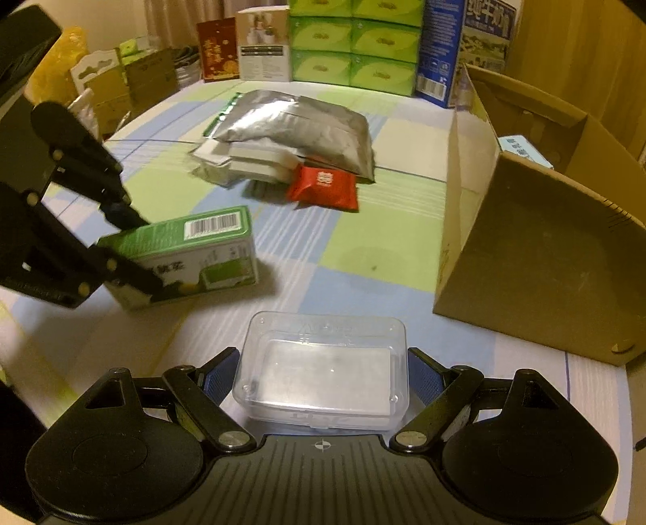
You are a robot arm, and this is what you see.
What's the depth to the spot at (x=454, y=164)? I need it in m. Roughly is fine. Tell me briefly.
Around 0.27 m.

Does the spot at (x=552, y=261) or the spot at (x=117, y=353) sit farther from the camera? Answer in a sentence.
That's the spot at (x=117, y=353).

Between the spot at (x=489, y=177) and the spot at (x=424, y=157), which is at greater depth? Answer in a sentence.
The spot at (x=424, y=157) is further away.

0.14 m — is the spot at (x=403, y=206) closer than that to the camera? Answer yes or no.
No.

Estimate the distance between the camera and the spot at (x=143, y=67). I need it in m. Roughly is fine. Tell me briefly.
Approximately 0.83 m.

